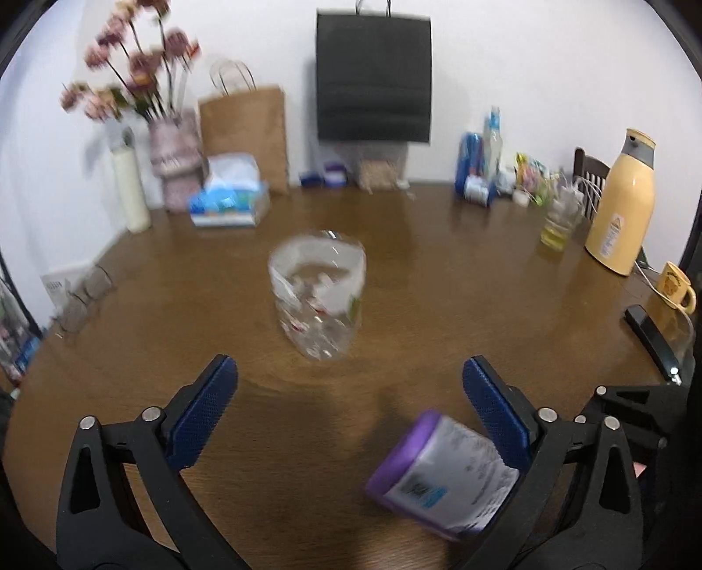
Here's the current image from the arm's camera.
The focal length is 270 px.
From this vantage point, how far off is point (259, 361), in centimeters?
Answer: approx. 22.2 centimeters
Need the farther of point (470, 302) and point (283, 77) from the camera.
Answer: point (283, 77)
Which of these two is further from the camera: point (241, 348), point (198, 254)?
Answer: point (198, 254)
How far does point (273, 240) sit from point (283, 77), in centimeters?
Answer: approx. 43.8 centimeters
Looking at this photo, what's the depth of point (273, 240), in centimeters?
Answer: approx. 40.5 centimeters
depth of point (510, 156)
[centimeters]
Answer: approx. 72.3 centimeters
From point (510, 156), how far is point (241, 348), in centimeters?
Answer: approx. 93.9 centimeters
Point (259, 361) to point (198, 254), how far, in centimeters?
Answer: approx. 24.2 centimeters
